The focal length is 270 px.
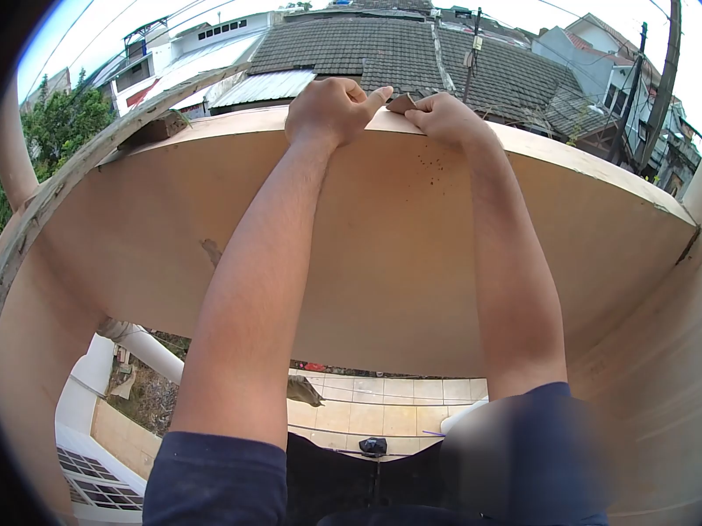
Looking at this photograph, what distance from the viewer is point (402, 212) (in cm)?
41.2

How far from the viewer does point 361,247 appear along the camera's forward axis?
503 millimetres

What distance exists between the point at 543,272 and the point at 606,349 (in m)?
0.931

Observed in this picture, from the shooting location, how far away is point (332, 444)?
2505mm

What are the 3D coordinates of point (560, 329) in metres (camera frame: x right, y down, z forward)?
(0.209, 0.068, 0.204)

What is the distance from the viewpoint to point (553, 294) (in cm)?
21.1

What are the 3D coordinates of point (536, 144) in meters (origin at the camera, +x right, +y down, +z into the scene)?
(0.294, -0.196, 0.328)

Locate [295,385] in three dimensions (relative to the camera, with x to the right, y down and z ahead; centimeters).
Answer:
(-34.0, 71.7, 144.6)

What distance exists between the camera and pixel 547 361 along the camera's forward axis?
0.198 meters

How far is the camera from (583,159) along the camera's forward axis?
0.327 m

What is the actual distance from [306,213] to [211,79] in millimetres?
595

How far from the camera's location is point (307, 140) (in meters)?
0.270

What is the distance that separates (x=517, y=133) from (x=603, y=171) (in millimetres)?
192

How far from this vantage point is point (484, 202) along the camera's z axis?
0.253 meters

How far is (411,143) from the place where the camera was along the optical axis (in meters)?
0.322
